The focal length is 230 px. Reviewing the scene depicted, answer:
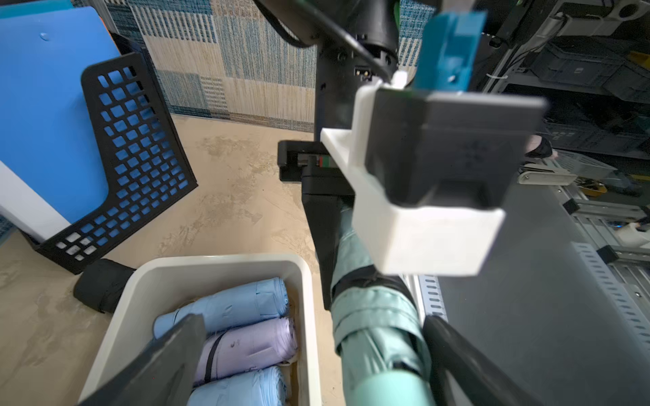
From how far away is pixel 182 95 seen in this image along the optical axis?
0.719 m

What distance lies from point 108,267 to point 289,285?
303 millimetres

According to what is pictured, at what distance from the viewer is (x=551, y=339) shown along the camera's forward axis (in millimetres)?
390

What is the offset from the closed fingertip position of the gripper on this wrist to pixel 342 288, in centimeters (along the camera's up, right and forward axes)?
(1.0, 1.3, 1.2)

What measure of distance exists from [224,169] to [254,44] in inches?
12.34

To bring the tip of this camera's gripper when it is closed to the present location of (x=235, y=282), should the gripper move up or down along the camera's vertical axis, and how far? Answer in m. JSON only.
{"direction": "down", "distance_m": 0.061}

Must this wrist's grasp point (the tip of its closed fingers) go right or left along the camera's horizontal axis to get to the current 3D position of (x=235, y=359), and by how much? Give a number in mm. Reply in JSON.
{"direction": "left", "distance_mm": 90}

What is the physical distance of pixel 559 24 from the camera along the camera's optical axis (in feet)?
1.474

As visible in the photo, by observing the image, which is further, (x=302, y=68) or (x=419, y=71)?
(x=302, y=68)

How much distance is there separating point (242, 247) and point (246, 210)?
0.087 m

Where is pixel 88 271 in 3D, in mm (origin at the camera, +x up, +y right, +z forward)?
(-113, -362, 364)

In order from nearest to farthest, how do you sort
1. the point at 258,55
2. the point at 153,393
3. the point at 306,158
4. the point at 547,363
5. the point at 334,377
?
1. the point at 153,393
2. the point at 306,158
3. the point at 334,377
4. the point at 547,363
5. the point at 258,55

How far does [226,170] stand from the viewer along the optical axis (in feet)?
1.882

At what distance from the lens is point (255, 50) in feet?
1.969

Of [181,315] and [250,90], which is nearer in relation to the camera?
[181,315]

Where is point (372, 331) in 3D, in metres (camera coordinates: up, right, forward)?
(-0.048, 0.022, 0.086)

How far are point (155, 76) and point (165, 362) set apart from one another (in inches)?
16.98

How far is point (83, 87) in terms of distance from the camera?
0.301 metres

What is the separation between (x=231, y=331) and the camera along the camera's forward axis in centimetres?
27.8

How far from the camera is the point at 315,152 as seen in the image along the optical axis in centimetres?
13.2

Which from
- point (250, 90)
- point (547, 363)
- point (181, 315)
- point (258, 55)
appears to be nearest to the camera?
point (181, 315)

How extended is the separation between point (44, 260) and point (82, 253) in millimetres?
92

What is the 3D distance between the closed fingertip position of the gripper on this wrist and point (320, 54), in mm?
148

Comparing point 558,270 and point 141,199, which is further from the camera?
point 558,270

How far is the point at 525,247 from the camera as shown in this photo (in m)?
0.499

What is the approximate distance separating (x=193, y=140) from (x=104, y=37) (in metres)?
0.303

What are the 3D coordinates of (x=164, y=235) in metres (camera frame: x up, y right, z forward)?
(-0.071, -0.298, 0.452)
